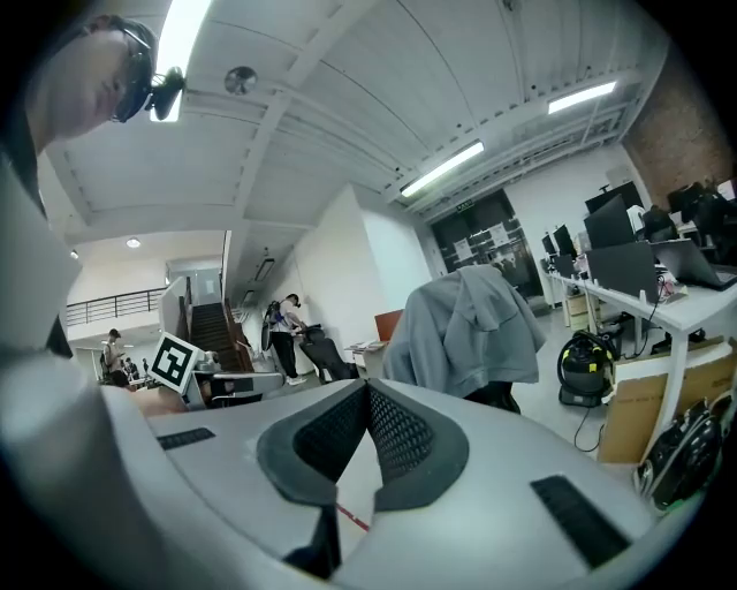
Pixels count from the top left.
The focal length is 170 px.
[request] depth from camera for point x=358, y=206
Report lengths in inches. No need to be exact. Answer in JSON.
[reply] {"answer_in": 87}
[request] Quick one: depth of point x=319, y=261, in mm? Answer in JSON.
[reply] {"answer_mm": 2947}
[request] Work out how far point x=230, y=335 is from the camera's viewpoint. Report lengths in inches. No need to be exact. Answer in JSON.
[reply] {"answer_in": 170}
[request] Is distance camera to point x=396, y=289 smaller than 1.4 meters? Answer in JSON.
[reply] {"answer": false}
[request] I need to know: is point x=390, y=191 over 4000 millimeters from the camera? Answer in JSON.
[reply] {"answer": false}
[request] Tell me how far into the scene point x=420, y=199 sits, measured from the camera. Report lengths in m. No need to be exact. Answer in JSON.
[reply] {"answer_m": 3.01}
